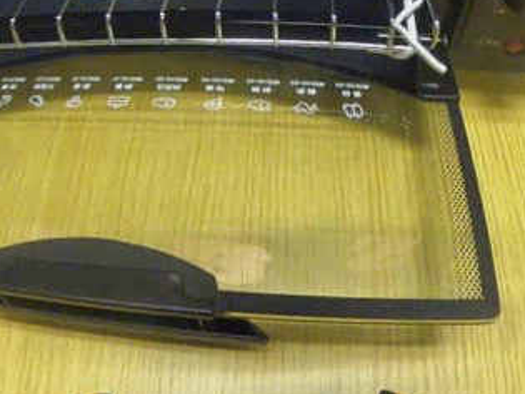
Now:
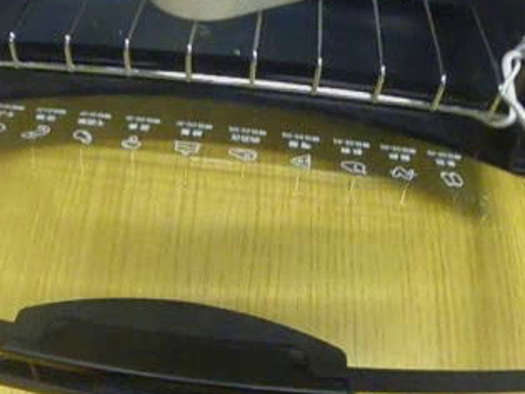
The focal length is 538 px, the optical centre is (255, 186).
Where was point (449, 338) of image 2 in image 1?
[376, 261]
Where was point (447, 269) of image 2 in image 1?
[376, 196]
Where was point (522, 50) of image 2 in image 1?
out of view
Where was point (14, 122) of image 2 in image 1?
out of view
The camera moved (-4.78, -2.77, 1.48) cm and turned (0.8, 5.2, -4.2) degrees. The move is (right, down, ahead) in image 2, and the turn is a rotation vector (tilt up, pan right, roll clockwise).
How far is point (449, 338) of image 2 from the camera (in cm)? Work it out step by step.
Match in image 1: (376, 261)
Lens distortion: too large to triangulate
Estimated depth ≈ 18.5 cm
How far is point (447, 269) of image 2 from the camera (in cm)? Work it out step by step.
Match in image 1: (376, 196)
Lens distortion: too large to triangulate
Estimated depth ≈ 20.4 cm
